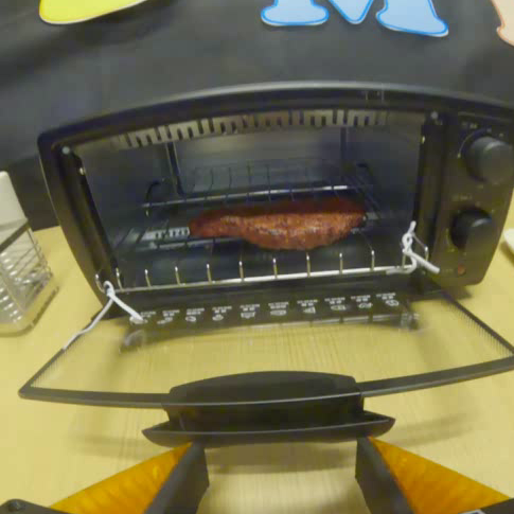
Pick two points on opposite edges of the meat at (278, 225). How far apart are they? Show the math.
Real span ≈ 18.1 cm
Edge pixels: (191, 232), (361, 220)
Span in pixels = √((361 − 191)² + (232 − 220)²) = 170 px
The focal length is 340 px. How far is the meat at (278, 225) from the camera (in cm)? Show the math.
Distance = focal length × real span ÷ span in pixels = 340 × 18.1 ÷ 170 = 36.2 cm
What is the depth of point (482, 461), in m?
0.159
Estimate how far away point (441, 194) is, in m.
0.222
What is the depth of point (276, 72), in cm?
45.1
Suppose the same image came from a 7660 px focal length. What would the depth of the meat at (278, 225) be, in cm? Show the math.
Distance = focal length × real span ÷ span in pixels = 7660 × 18.1 ÷ 170 = 815.6 cm
